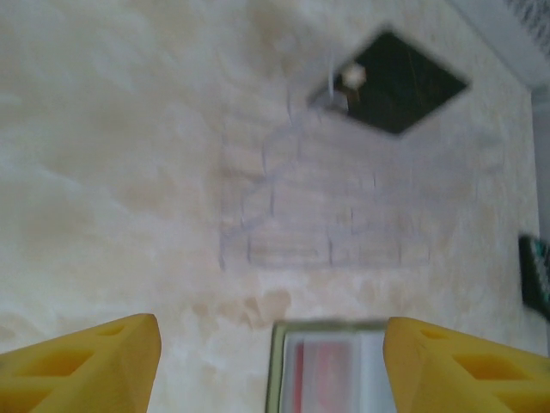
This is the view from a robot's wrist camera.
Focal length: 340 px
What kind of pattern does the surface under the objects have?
It has a mottled, marble-like pattern in cream and light tan.
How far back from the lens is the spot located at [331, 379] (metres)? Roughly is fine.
roughly 0.25 m
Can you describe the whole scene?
A blurry view looks down at a pale, mottled surface with a clear, stepped plastic object on it and a dark, diamond-shaped item near the top. Yellow gripper fingers reach in from the lower corners, with a light panel that has a greenish edge and a reddish area between them. Parts of grey and dark objects show along the right edge.
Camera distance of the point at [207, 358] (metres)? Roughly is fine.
roughly 0.20 m
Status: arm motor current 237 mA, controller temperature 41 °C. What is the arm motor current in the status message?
237 mA
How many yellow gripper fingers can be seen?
Two yellow gripper fingers can be seen.
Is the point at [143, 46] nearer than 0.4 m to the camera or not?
yes
